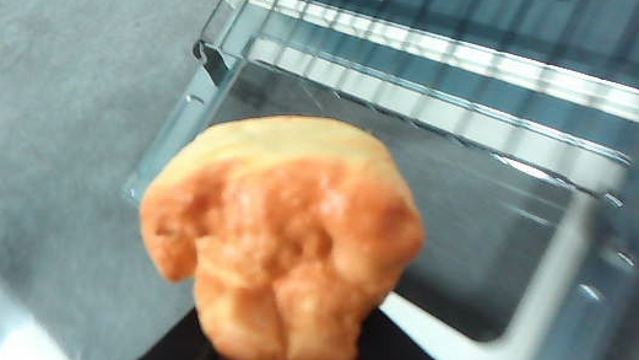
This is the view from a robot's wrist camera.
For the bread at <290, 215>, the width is 3.9 cm.
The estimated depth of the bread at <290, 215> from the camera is 8.1 cm.
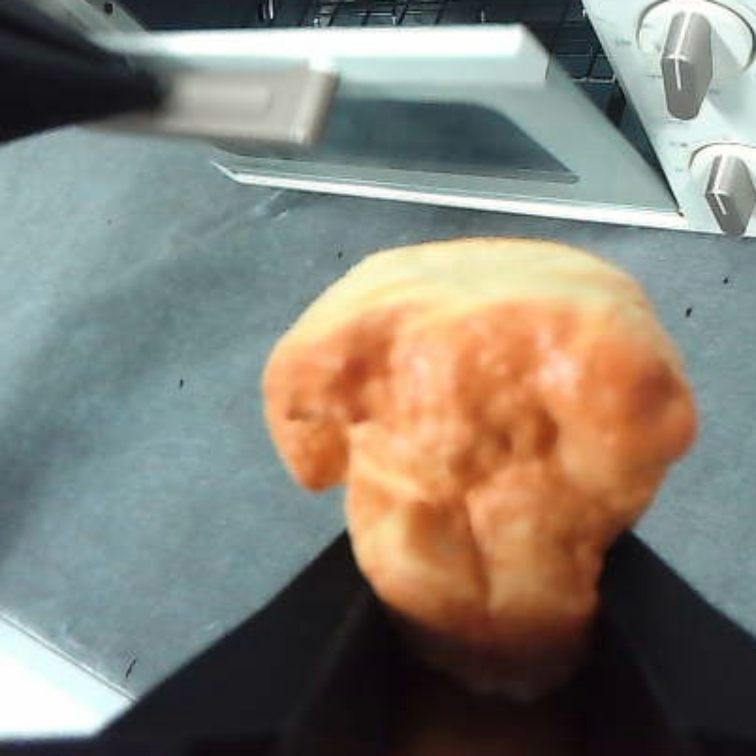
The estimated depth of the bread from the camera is 8.0 cm.
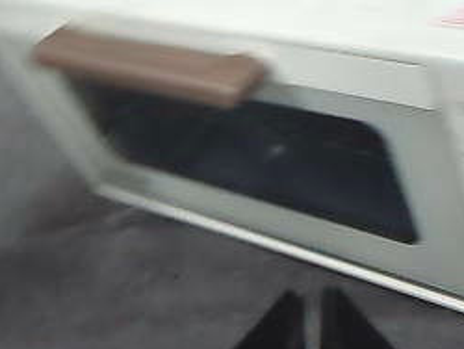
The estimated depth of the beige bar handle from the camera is 36.4 cm.
